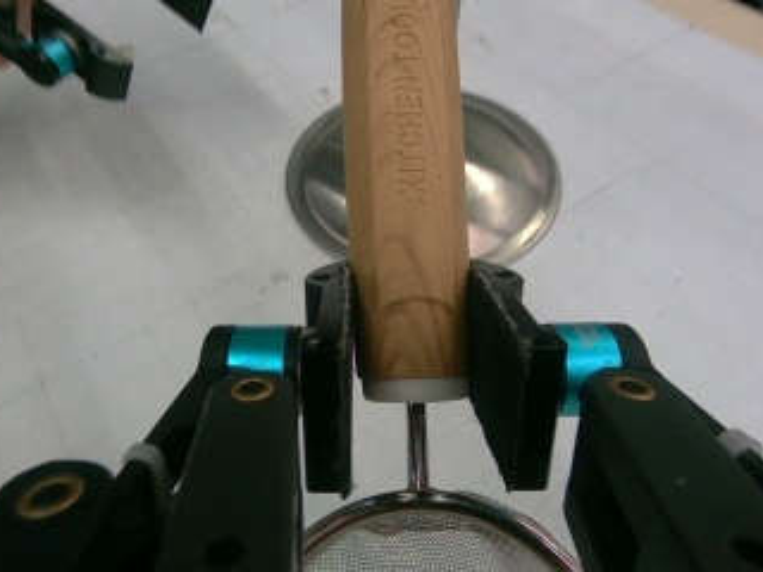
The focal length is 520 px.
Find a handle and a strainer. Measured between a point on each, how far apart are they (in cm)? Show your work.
Handle: at (401, 77), depth ≈ 9.2 cm
Strainer: at (416, 530), depth ≈ 8.6 cm
Gap across the image ≈ 7.8 cm
Depth gap = 9.2 − 8.6 = 0.6 cm
Distance = √(gap across the image² + depth gap²) = √(7.8² + 0.6²) = 7.8 cm
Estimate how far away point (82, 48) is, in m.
0.205
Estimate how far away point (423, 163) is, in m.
0.088
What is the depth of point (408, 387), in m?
0.083
